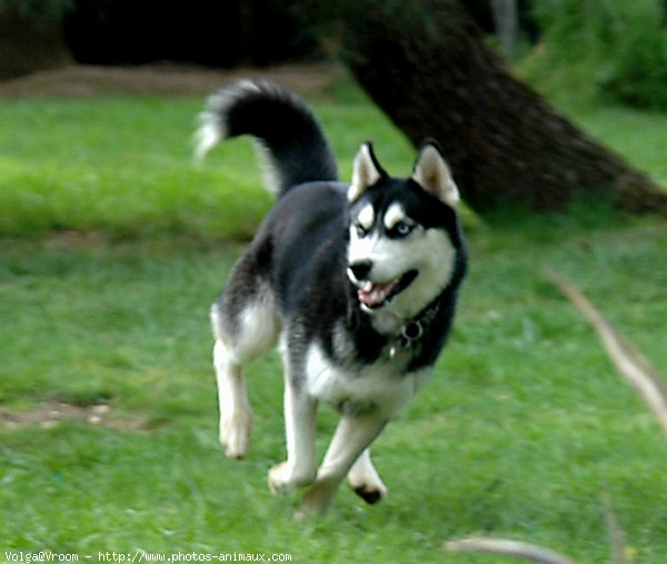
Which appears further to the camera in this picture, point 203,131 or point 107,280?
point 107,280

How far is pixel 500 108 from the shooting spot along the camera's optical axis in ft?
68.9

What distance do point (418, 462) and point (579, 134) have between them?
10594 millimetres

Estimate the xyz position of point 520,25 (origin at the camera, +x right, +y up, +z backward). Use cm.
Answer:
(287, 393, -4394)

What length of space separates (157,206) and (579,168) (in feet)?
11.1

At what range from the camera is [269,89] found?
11.5 metres

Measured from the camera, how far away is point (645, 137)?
3353 centimetres

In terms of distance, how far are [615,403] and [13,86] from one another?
85.5ft

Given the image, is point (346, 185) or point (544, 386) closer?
point (346, 185)

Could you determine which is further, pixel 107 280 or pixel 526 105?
pixel 526 105

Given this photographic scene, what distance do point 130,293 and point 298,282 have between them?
7.25 metres

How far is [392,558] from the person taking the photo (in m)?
8.30

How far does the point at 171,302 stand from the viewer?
16.6m

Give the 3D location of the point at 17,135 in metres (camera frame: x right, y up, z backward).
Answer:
(-3.30, 1.53, -29.92)

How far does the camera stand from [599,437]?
11.9 metres

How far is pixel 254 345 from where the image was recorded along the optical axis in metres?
10.7

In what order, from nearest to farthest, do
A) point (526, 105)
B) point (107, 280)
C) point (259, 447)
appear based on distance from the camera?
point (259, 447) → point (107, 280) → point (526, 105)

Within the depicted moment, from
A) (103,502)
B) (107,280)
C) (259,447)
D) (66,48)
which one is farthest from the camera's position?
(66,48)

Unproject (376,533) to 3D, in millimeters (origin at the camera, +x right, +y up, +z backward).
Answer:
(134, -786, -8977)

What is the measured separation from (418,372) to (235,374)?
1875 millimetres

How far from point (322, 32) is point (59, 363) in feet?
14.6

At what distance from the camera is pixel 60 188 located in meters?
23.0

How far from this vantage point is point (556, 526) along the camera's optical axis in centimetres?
934
